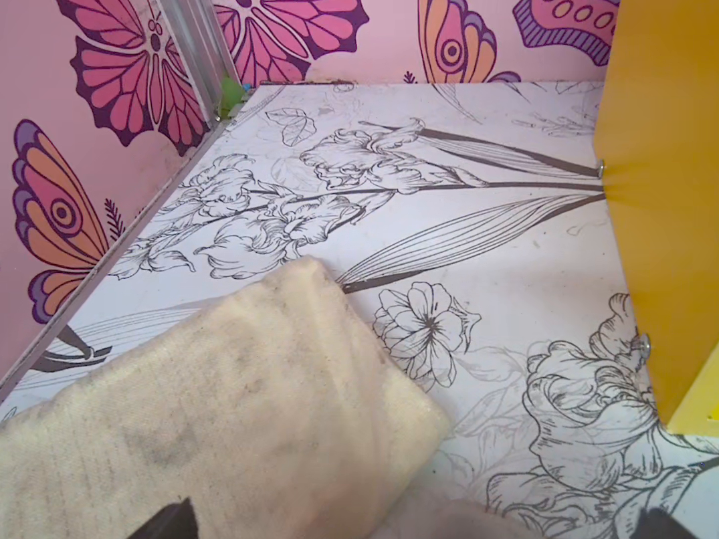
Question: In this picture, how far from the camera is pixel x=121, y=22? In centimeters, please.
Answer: I'd estimate 39.5 centimeters.

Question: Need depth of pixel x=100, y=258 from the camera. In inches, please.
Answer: Somewhere near 15.4 inches.

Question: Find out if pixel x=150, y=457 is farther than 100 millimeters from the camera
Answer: yes

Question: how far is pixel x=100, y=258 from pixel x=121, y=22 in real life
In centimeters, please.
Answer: Close to 18.1 centimeters.

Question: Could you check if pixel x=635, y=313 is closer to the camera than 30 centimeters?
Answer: yes

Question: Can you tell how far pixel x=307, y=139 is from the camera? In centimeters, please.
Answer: Roughly 37.2 centimeters.

